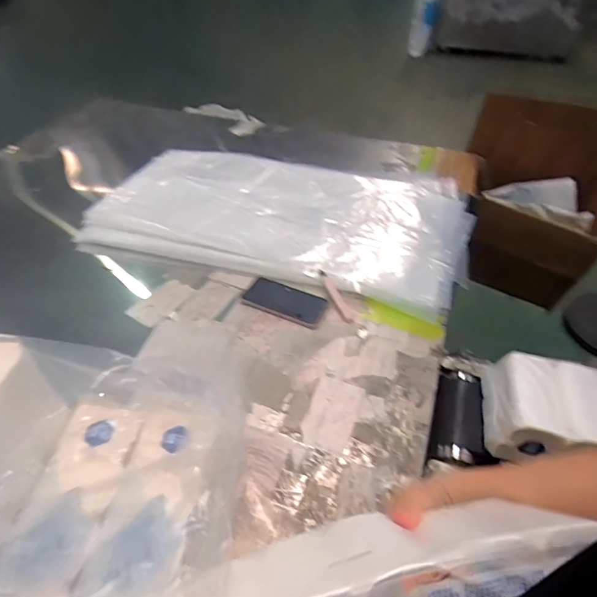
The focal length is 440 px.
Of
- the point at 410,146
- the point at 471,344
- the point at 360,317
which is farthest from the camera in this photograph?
the point at 471,344

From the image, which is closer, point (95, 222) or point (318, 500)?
point (318, 500)

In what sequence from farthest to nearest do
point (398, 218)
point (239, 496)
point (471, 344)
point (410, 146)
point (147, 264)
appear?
point (471, 344)
point (410, 146)
point (398, 218)
point (147, 264)
point (239, 496)

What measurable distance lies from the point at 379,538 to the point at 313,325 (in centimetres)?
49.7

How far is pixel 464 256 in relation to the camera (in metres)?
0.992

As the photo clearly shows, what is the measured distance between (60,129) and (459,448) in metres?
1.589

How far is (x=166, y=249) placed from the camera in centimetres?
95.7

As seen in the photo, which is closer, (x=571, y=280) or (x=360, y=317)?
(x=360, y=317)

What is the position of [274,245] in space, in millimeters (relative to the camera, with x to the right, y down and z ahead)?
(-54, -115, 972)

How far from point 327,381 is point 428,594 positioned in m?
0.454

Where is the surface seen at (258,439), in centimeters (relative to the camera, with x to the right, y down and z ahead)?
(-5.9, 20.9, 65.5)

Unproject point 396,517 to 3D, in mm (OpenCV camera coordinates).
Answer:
(86, 191, 389)

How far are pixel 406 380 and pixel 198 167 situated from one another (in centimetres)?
79.2

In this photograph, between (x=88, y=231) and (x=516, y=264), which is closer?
(x=88, y=231)

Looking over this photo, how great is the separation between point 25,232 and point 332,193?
0.751 m

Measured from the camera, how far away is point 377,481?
61.6 cm

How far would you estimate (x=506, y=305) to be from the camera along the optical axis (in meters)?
1.647

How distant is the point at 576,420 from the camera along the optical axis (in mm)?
570

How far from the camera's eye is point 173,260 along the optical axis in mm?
945

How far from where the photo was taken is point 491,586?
0.943 ft

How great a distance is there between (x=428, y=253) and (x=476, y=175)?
0.543 m

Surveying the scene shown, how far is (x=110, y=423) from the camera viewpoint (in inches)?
20.77

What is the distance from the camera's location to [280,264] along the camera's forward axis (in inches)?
35.85
